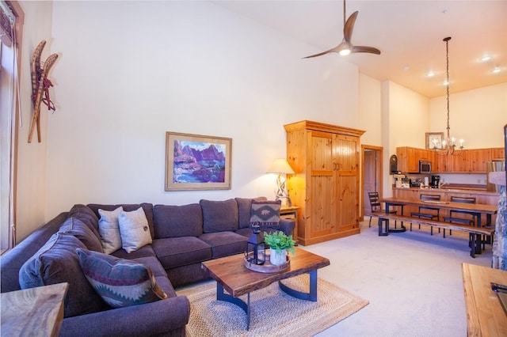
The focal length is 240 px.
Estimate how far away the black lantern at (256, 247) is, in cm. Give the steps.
Endpoints: (255, 224), (255, 264)
Actual size ≈ 39.1 cm
Size in the image = 264 - 224 = 40 px
Distance = focal length * actual size / size in the image = 240 * 39.1 / 40 = 234.6 cm
